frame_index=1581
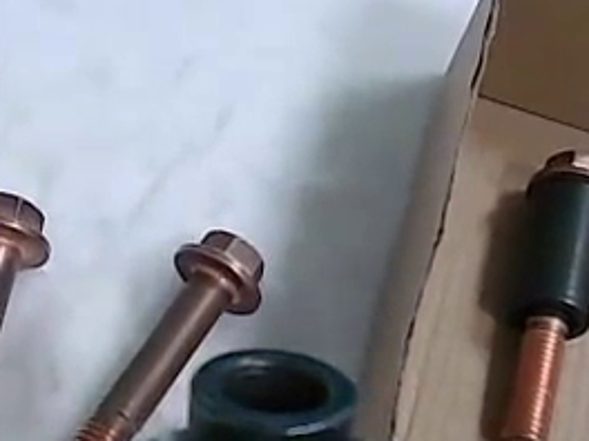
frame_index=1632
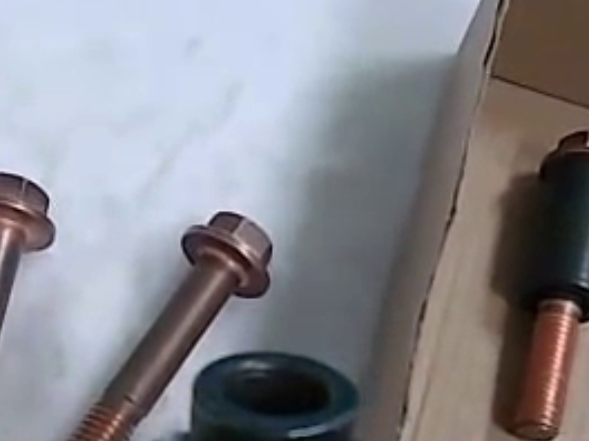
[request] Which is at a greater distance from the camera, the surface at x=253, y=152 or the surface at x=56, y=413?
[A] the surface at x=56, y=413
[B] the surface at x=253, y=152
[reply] [B]
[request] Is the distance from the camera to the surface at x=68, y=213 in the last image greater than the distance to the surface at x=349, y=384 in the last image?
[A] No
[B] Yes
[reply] [B]
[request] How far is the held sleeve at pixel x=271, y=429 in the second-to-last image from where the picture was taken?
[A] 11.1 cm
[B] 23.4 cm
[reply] [A]
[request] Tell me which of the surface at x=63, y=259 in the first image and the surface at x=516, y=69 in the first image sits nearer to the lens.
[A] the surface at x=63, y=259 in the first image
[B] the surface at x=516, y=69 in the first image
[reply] [A]
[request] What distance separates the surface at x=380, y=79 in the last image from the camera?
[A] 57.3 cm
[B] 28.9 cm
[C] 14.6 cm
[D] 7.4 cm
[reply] [B]
